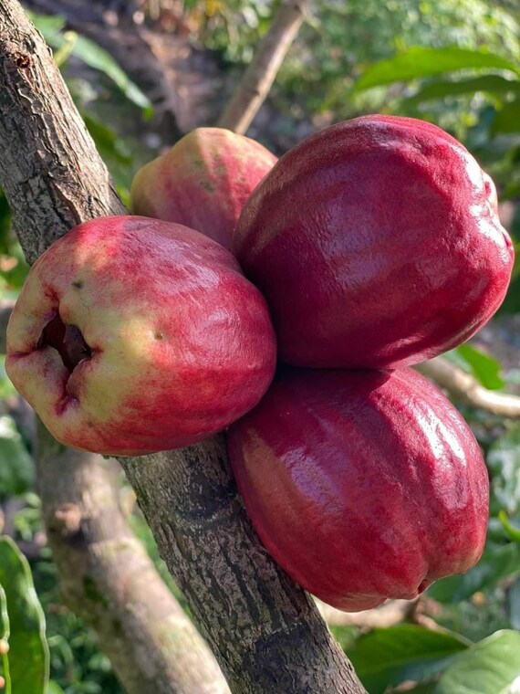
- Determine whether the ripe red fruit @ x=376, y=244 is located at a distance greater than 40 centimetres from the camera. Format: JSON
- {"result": false}
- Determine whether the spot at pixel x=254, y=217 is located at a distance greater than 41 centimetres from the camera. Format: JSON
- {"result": false}
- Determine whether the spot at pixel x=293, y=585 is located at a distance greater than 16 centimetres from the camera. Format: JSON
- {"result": true}
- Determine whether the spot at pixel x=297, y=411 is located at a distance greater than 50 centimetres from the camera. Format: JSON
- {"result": false}
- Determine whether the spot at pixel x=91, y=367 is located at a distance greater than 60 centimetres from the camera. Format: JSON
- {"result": false}
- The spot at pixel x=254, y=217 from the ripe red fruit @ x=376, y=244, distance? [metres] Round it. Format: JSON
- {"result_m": 0.04}
